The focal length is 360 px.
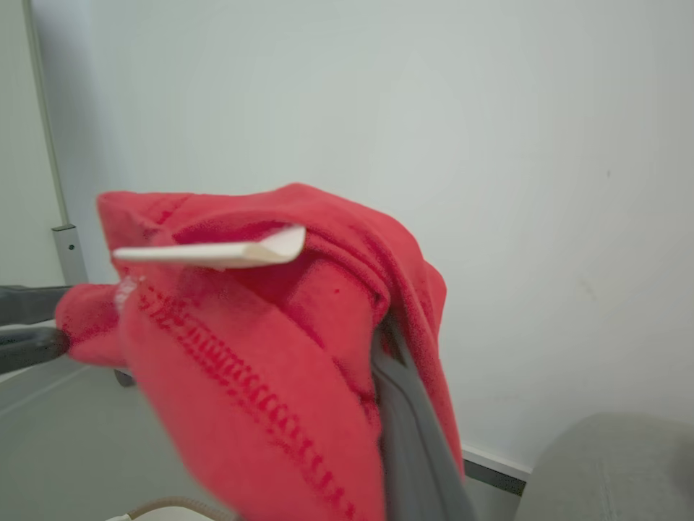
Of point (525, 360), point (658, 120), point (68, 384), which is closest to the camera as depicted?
point (658, 120)

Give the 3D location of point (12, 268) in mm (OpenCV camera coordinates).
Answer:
(-656, 16, 697)

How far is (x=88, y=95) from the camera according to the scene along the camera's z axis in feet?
2.904

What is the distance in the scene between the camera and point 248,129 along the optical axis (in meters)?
0.698

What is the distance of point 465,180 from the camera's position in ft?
1.726

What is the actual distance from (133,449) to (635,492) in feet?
2.347

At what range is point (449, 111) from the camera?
0.514 meters

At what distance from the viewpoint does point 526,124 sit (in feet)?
1.538

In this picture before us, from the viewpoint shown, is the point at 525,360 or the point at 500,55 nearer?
the point at 500,55

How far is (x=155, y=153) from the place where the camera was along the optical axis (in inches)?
33.29

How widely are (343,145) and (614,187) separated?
402 mm

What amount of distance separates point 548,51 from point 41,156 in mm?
910

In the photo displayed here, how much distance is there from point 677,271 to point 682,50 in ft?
0.853

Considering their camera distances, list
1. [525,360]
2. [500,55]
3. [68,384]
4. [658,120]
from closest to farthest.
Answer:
[658,120], [500,55], [525,360], [68,384]

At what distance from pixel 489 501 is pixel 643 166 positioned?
0.609 meters

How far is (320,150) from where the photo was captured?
2.080ft

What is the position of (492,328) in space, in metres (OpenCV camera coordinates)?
(0.238, 0.111, 0.559)

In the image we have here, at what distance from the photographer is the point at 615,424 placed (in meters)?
0.496

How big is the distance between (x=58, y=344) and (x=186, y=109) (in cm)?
73.7

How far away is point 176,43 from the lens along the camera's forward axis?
728 millimetres

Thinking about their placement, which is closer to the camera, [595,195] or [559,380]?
[595,195]

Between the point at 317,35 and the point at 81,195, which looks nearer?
the point at 317,35

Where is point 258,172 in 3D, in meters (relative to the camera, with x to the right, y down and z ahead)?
(-0.174, -0.170, 0.713)
